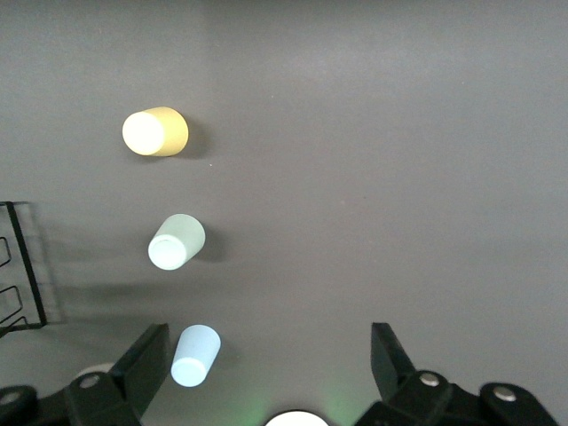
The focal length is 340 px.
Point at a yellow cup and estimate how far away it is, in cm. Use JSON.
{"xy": [156, 132], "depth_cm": 45.9}
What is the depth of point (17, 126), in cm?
53.2
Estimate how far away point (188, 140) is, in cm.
54.3
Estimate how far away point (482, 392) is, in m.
0.101
